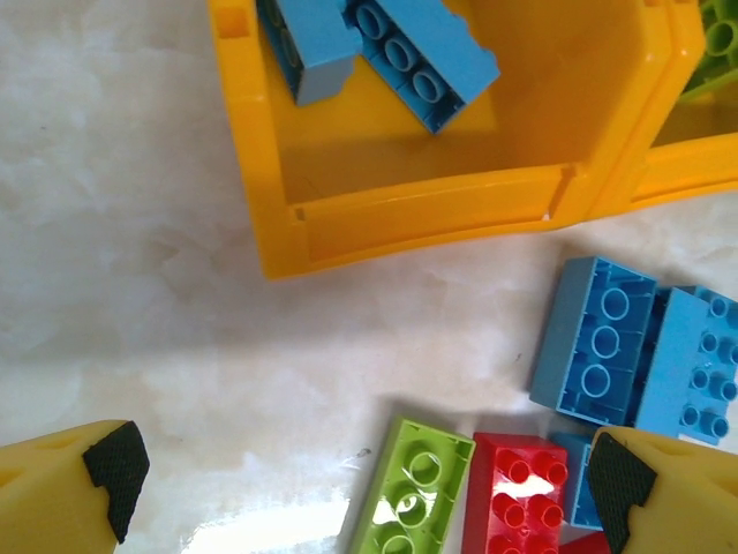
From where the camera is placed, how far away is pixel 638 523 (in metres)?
0.078

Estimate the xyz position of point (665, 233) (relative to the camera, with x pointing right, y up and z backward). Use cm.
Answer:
(14.7, 2.3, -21.7)

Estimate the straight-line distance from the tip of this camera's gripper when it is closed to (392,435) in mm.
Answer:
85

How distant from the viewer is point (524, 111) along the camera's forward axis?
176 mm

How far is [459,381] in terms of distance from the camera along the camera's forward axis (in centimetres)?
19.1

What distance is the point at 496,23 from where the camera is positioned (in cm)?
18.2

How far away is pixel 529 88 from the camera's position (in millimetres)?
170

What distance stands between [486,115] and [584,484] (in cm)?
15.7

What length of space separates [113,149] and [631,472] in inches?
7.20

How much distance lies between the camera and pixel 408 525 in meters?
0.169

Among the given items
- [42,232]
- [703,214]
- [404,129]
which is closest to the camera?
[42,232]

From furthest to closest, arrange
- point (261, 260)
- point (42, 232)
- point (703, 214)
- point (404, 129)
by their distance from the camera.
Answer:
1. point (703, 214)
2. point (404, 129)
3. point (42, 232)
4. point (261, 260)

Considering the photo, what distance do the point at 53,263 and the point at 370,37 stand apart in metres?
0.143

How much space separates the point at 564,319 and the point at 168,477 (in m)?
0.165

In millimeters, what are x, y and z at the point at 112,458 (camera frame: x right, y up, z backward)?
(-46, -33, -84)

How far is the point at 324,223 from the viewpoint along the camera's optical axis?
0.138 m

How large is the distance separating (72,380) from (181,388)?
3.7cm

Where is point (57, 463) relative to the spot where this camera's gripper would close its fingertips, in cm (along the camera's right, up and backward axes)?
(-4.9, 0.5, 2.2)

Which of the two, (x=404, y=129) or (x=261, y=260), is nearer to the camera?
(x=261, y=260)

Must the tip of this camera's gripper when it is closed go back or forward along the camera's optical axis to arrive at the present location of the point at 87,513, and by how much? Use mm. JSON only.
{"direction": "back", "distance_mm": 17}

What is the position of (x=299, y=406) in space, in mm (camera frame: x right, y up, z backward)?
(-24, -49, -176)

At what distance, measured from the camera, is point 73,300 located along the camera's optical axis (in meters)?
0.160

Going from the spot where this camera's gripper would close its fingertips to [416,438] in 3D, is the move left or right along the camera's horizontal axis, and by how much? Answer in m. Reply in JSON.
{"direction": "right", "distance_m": 0.021}

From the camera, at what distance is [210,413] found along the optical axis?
0.552ft

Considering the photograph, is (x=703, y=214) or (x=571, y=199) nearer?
(x=571, y=199)

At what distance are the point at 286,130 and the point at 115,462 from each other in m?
0.131
